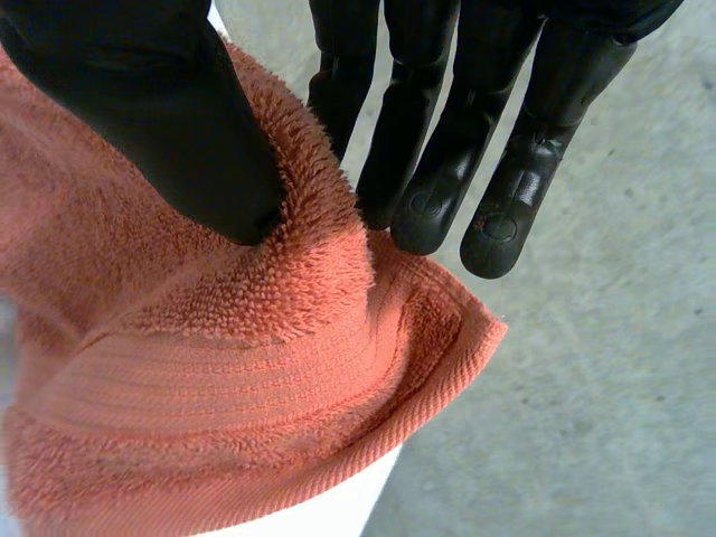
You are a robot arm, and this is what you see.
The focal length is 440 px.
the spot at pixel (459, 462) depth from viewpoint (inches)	29
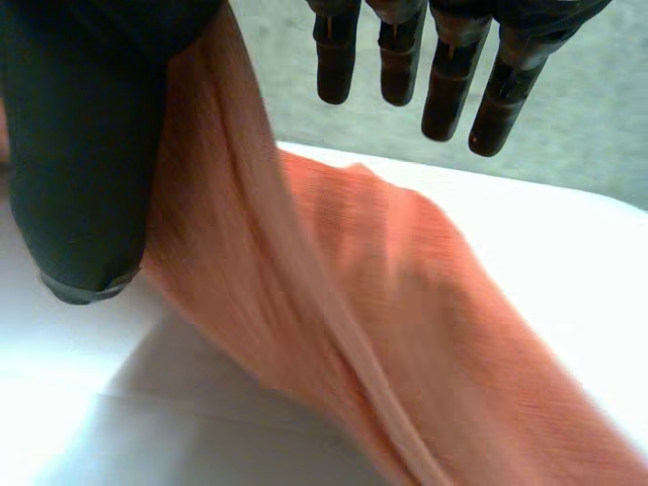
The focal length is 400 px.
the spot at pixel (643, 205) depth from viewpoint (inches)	24
